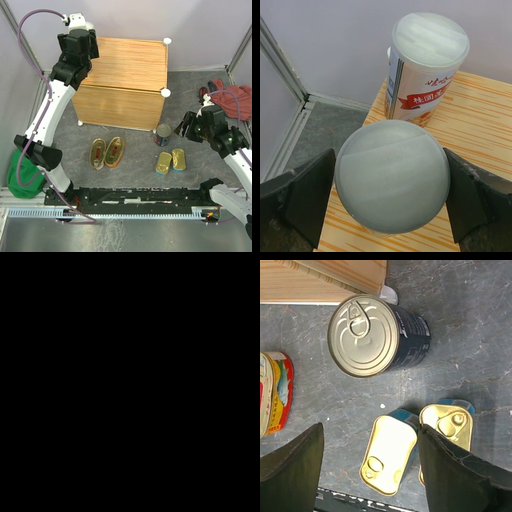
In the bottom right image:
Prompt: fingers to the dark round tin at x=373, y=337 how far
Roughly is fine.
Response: 11 cm

